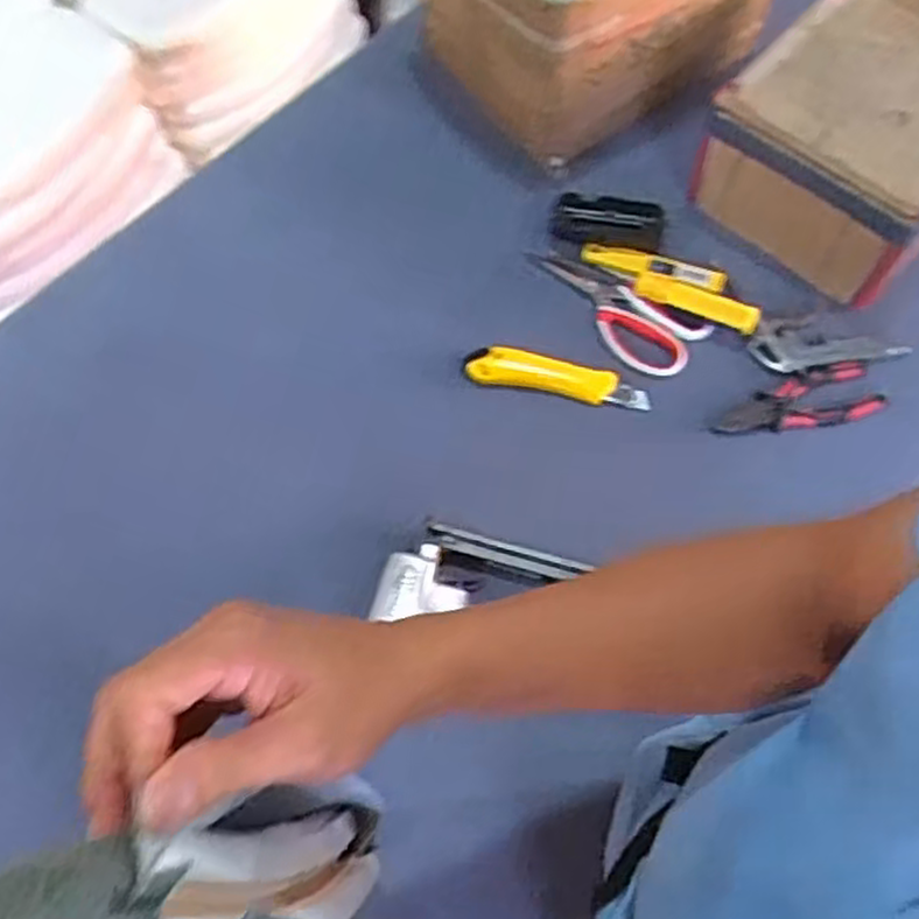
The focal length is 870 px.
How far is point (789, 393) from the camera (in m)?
0.781
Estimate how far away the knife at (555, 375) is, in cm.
80.6
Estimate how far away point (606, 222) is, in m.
0.847
